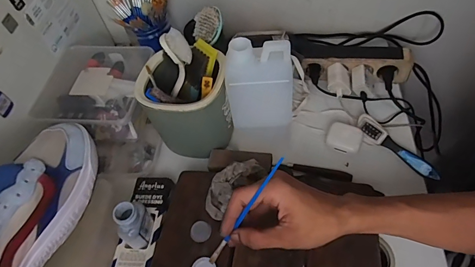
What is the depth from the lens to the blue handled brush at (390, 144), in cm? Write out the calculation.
Edges: (359, 117), (438, 180)
Actual size across the view ≈ 16.1 cm
Size in pixels = √((438 − 359)² + (180 − 117)²) = 101 px
Focal length ≈ 340 px
Depth = focal length × actual size ÷ size in pixels = 340 × 16.1 ÷ 101 = 54.2 cm
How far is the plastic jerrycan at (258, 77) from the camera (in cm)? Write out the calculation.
Edges: (243, 36), (243, 129)
Actual size across the view ≈ 12.6 cm
Size in pixels = 129 − 36 = 93 px
Depth = focal length × actual size ÷ size in pixels = 340 × 12.6 ÷ 93 = 46.1 cm
